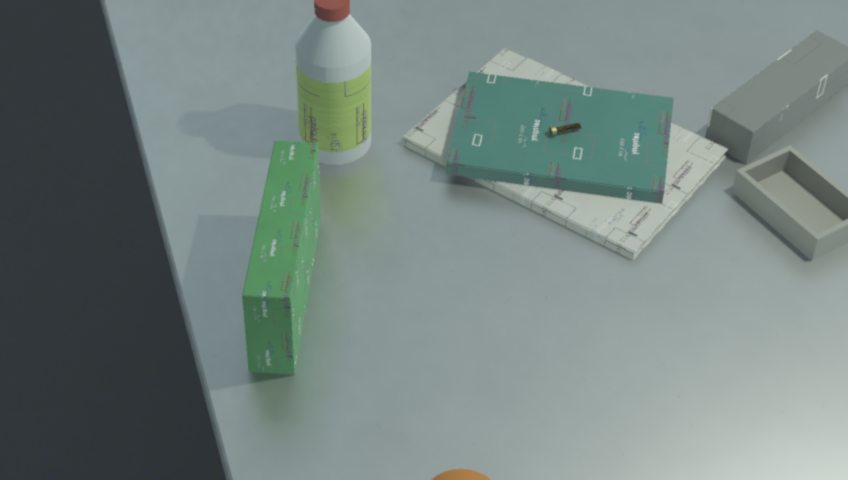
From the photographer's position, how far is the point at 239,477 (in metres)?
1.14

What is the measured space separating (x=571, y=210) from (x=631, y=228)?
5.4cm

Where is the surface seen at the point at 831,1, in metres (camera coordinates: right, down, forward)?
(0.412, -0.241, 1.581)

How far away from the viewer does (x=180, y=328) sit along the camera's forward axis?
227.6 cm

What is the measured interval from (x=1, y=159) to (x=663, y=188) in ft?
4.87

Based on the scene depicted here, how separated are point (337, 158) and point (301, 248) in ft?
0.65

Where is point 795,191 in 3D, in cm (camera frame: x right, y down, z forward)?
(32.6, -4.3, 137.2)

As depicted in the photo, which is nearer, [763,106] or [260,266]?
[260,266]

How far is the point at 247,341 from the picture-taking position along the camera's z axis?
1189 mm

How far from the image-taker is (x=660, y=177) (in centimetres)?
135.1

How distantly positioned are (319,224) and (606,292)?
24.9cm

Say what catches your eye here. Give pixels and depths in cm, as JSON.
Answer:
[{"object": "book", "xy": [567, 160], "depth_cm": 136.4}, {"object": "box", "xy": [779, 97], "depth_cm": 140.8}]

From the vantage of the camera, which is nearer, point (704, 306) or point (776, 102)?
point (704, 306)

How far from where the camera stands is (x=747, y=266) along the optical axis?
1309 mm

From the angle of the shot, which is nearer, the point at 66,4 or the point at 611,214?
the point at 611,214

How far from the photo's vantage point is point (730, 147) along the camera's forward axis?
1.40m

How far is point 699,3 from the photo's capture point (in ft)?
5.16

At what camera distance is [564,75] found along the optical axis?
57.89 inches
